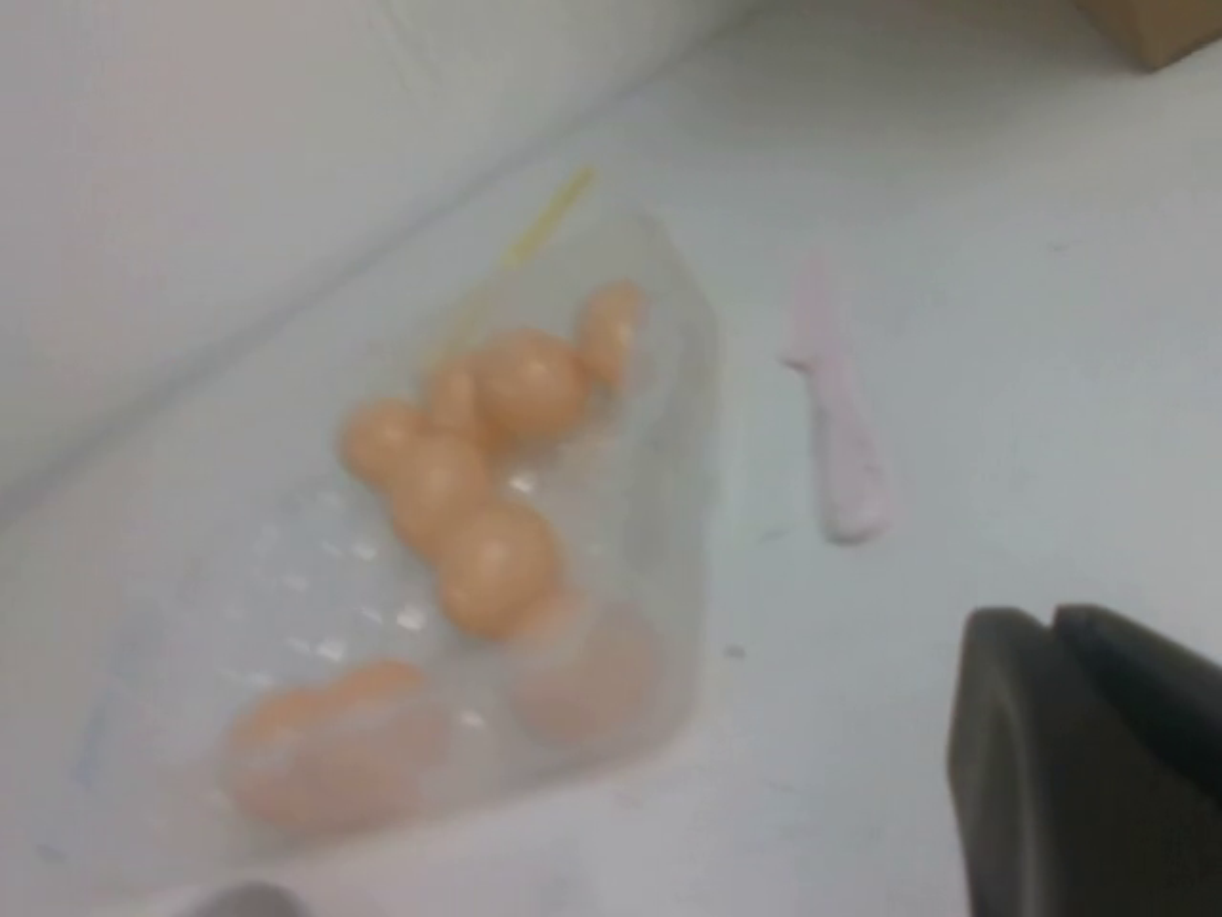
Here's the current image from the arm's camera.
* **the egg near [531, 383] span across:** 0.044 metres.
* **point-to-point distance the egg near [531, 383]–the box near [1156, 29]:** 0.261 metres.
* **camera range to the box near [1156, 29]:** 0.419 metres.
